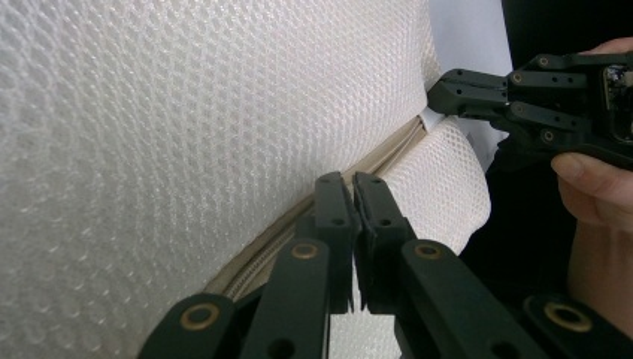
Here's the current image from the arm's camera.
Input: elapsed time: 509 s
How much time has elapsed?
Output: The elapsed time is 509 seconds.
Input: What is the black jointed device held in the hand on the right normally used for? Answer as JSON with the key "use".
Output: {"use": "gripping and holding objects"}
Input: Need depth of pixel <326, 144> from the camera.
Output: The estimated depth of pixel <326, 144> from the camera is 13.0 cm.
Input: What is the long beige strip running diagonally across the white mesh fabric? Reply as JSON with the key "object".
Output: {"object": "zipper"}
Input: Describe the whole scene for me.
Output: A white, honeycomb-textured mesh item with a beige zipper fills much of the view. Black gripper jaws reach in from the bottom edge, and on the right a person's hand holds another black gripper against the fabric. Behind it are a pale surface and a dark area.
